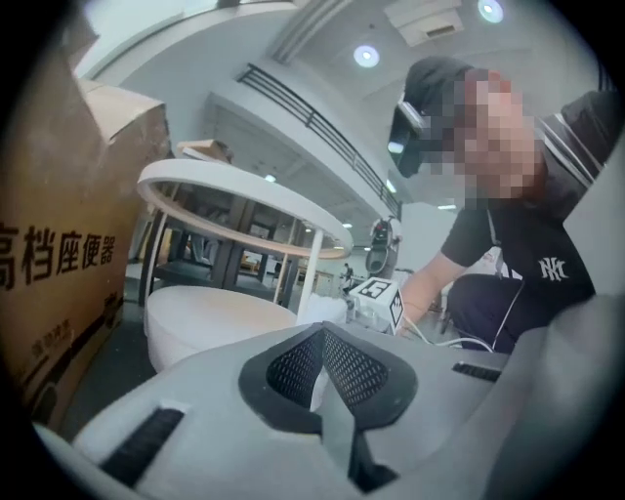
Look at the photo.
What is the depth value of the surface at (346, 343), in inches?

3.1 in

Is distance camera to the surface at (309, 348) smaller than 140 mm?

yes

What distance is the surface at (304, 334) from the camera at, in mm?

91 mm

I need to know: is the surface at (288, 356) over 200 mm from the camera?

no

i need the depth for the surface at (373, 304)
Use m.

0.232 m

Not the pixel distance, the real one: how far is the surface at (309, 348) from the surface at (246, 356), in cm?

4.2 cm

